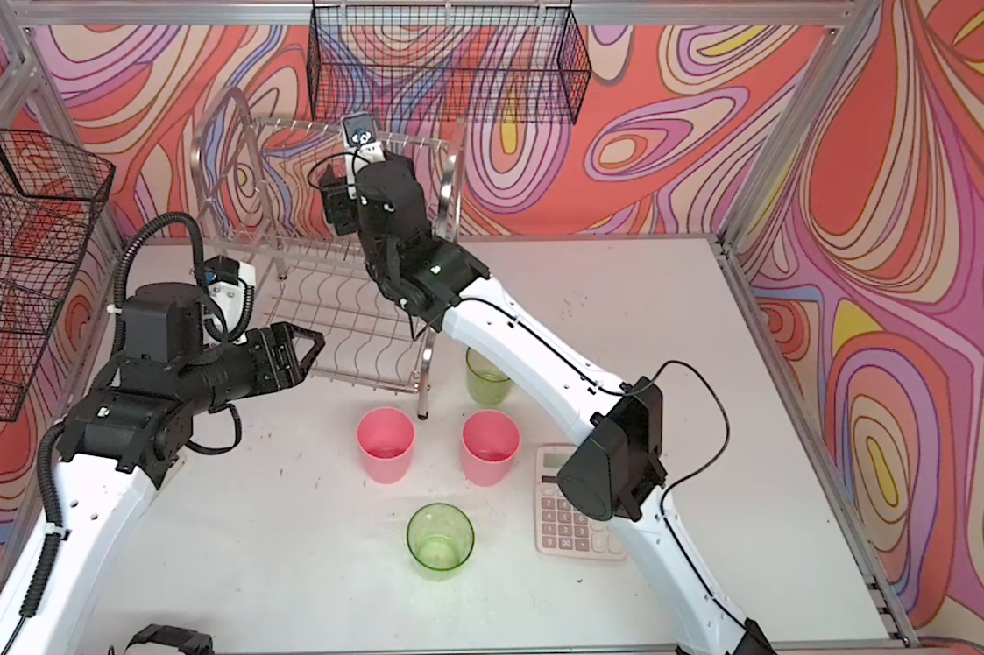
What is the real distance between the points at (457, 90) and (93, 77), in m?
0.58
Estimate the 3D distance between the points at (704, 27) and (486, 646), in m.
0.93
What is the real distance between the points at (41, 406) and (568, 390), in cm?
83.6
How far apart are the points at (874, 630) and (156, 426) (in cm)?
90.7
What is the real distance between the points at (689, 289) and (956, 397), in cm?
44.9
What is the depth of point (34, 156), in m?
0.97
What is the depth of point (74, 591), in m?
0.43
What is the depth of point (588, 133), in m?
1.12
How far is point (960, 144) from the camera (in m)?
0.77
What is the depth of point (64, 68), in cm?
99.8
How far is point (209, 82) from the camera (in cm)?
103.5
